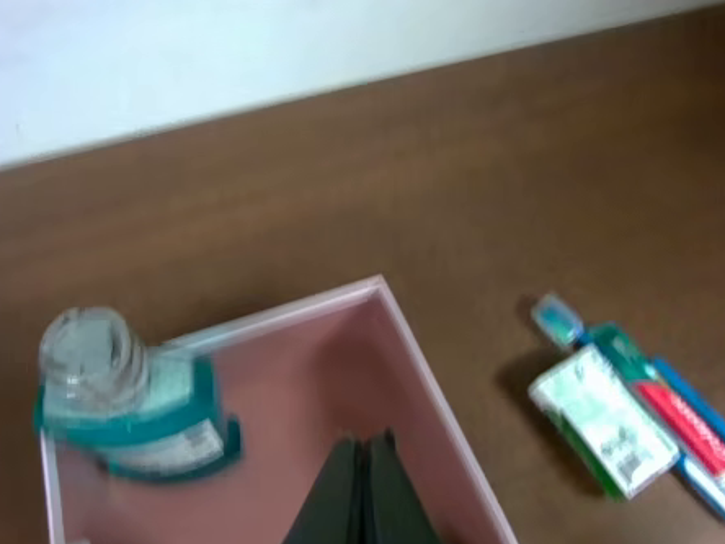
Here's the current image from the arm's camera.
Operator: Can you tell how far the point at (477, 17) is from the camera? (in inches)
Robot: Approximately 21.8 in.
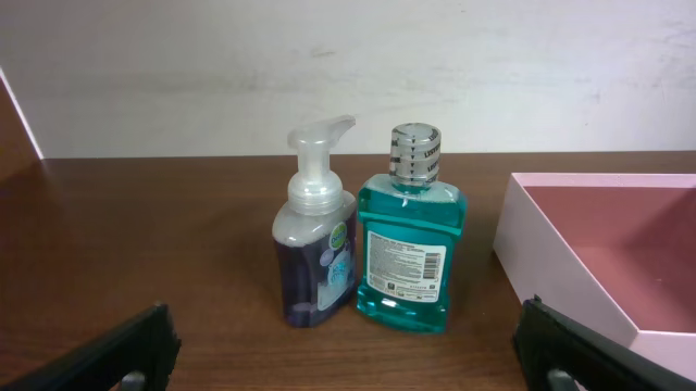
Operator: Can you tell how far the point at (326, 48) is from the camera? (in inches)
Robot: Approximately 21.7 in.
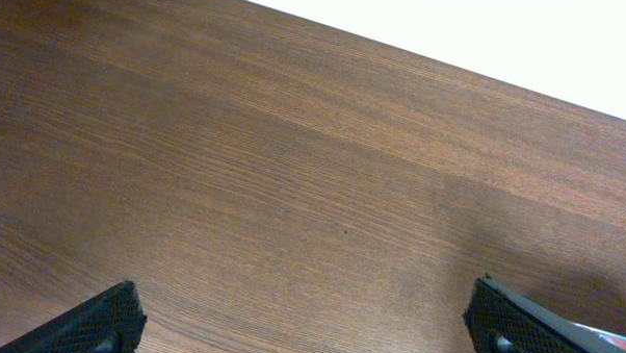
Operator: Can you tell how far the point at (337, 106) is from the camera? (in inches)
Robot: Approximately 17.0 in.
